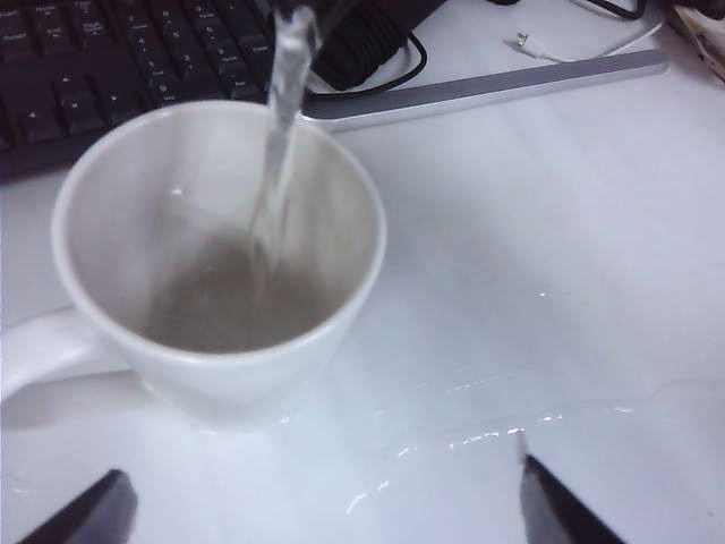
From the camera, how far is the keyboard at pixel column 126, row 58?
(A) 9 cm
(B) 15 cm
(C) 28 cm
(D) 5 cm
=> C
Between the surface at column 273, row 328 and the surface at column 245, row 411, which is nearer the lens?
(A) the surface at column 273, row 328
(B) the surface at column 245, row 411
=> B
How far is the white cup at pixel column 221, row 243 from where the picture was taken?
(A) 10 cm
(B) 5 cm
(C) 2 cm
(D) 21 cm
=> D
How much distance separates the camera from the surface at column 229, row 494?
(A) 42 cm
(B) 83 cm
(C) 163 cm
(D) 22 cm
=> D
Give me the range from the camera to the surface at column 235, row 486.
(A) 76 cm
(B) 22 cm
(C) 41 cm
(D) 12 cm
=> B
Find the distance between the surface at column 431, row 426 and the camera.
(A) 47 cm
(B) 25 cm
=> B
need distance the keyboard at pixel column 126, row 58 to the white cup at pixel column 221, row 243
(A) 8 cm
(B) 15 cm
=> B
